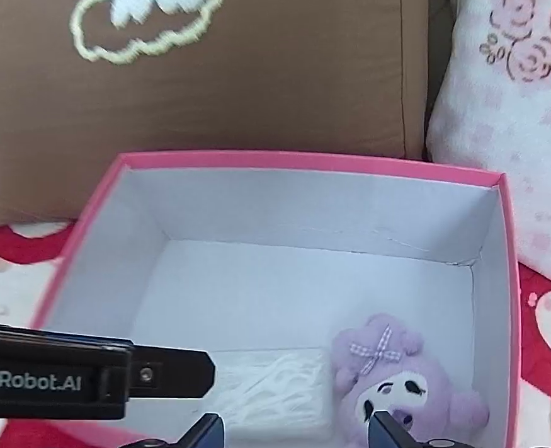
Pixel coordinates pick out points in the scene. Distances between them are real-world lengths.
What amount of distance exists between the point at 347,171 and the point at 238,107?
92mm

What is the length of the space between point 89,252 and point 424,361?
0.247 m

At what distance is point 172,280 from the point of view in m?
0.409

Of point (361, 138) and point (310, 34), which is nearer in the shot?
point (310, 34)

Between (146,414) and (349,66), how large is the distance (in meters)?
0.287

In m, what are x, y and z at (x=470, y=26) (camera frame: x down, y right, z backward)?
(-0.142, 0.129, -0.283)

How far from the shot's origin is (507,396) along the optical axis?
0.674ft

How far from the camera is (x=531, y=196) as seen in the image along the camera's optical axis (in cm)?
30.6

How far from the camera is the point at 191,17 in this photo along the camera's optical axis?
12.21 inches

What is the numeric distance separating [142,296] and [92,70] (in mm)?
201

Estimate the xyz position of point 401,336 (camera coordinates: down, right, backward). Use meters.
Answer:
(0.075, 0.085, -0.302)

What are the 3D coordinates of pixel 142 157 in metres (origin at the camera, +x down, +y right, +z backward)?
(-0.055, -0.104, -0.359)

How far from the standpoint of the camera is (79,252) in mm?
315

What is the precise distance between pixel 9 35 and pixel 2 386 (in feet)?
1.392

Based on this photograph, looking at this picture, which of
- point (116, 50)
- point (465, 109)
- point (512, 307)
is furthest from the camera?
point (116, 50)

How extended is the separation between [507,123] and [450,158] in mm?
60

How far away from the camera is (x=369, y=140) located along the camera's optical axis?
336 mm

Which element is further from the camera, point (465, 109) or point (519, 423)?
point (465, 109)

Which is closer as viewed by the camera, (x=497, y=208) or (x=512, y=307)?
(x=512, y=307)

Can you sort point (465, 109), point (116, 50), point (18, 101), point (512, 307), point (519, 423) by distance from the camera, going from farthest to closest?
point (18, 101) > point (116, 50) > point (465, 109) > point (519, 423) > point (512, 307)

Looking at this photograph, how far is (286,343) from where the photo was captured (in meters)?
0.350

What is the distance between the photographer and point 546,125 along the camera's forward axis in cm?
27.5

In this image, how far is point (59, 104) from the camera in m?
0.385
